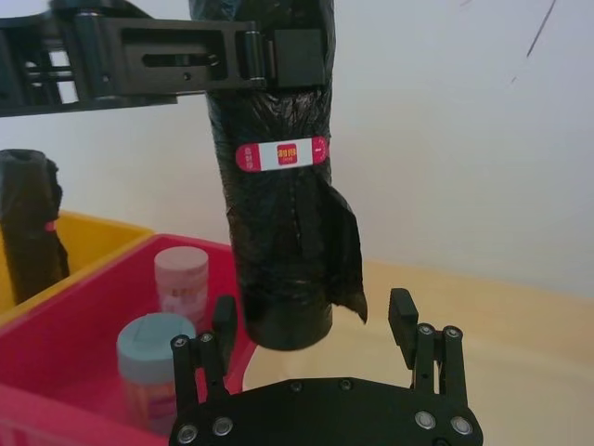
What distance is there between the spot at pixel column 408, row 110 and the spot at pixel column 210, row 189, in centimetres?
27.5
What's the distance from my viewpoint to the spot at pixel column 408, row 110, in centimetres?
41.3
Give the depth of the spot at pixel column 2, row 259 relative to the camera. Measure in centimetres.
40.3
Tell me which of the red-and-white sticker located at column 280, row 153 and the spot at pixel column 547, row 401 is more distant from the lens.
spot at pixel column 547, row 401
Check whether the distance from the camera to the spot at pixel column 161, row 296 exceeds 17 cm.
Yes.
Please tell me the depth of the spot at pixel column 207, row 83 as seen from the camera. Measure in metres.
0.120
